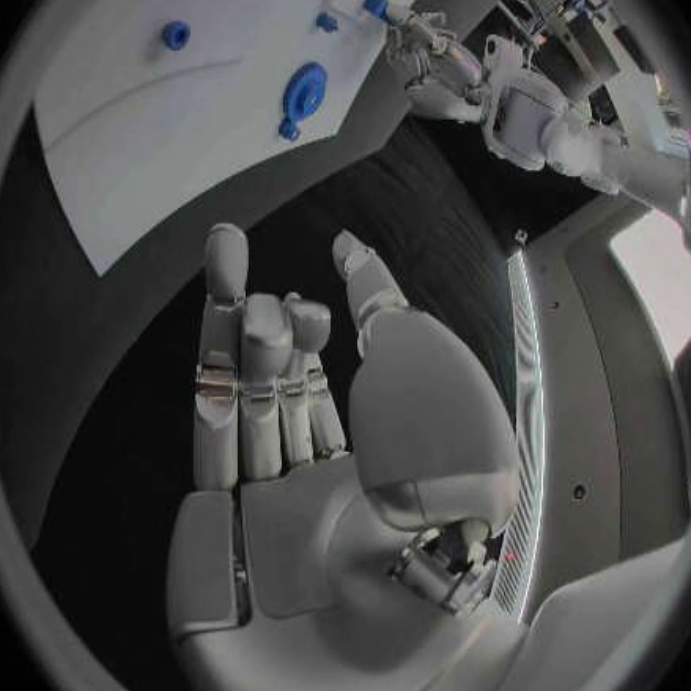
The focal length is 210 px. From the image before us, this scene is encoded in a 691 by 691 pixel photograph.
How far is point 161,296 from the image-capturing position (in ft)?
0.712

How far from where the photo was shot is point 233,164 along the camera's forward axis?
0.595 feet

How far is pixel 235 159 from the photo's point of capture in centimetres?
17.8

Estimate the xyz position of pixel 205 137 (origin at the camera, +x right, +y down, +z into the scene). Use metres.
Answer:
(-0.124, -0.144, 0.126)

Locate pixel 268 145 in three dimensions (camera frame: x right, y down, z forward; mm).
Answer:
(-96, -196, 206)

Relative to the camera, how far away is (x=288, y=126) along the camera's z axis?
0.194m

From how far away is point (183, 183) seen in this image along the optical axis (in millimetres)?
139

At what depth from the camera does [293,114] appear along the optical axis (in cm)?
17.8

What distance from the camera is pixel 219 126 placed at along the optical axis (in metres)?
0.130

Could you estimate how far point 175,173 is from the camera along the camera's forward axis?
4.89 inches

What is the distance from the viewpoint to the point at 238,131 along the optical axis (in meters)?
0.152
